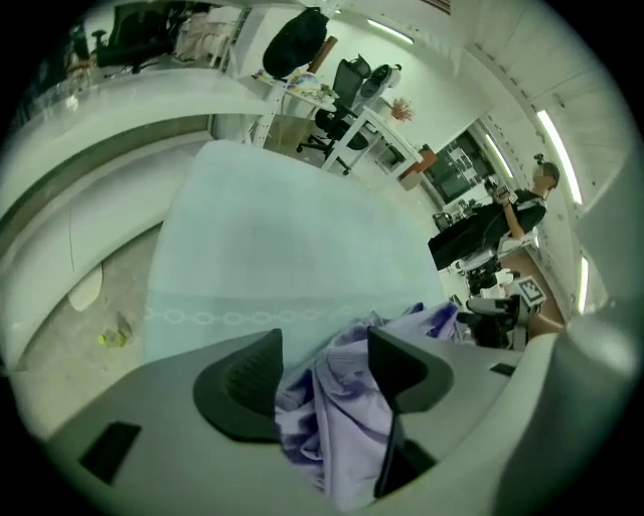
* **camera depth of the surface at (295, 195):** 22.2 centimeters
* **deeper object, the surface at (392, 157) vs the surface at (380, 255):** the surface at (392, 157)
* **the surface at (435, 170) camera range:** 383.9 centimeters
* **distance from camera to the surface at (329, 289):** 19.0 centimeters
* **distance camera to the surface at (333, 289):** 19.2 centimeters
